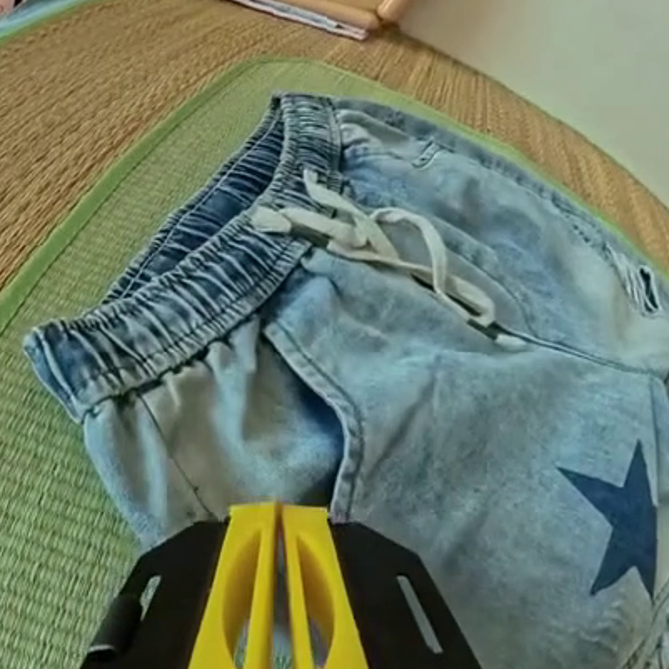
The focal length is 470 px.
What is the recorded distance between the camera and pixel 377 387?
23.3cm

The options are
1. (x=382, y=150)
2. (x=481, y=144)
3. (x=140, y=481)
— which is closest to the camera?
(x=140, y=481)

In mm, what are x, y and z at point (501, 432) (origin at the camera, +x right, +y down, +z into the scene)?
(95, 50, 257)

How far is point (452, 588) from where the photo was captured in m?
0.195

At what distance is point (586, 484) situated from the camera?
271 millimetres

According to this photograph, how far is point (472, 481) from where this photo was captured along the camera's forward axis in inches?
9.17

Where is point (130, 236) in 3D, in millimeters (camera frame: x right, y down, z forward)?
(-117, -65, 274)

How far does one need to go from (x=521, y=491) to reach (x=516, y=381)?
2.69 inches

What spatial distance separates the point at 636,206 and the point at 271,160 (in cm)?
66.6

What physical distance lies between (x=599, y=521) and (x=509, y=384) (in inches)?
4.08

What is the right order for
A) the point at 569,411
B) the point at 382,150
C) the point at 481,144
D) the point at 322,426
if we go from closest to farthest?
the point at 322,426
the point at 569,411
the point at 382,150
the point at 481,144

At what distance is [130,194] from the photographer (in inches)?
11.75

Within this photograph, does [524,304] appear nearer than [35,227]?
No

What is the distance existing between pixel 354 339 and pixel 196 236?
0.106 metres

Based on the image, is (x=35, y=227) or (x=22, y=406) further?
(x=35, y=227)

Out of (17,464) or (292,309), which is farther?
(292,309)

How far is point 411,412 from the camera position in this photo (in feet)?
0.757

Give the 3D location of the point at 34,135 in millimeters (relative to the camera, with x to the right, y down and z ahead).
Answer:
(-214, -173, 319)

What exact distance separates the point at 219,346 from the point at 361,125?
0.291 m

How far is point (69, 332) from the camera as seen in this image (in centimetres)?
18.5

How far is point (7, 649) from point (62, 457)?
0.084 m

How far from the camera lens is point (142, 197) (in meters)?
0.300

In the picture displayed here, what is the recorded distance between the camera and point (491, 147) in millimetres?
561
